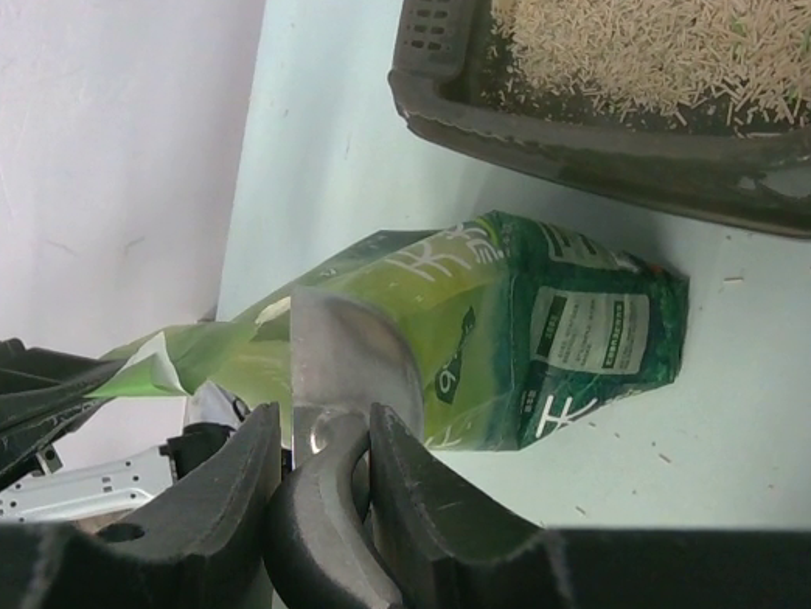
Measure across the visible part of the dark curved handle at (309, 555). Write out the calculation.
Real span ≈ 1.7 cm
Opposite edges: (266, 566), (368, 541)
Span in pixels = √((368 − 266)² + (566 − 541)²) = 105 px
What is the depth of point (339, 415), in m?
0.147
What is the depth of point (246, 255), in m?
0.854
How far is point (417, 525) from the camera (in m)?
0.076
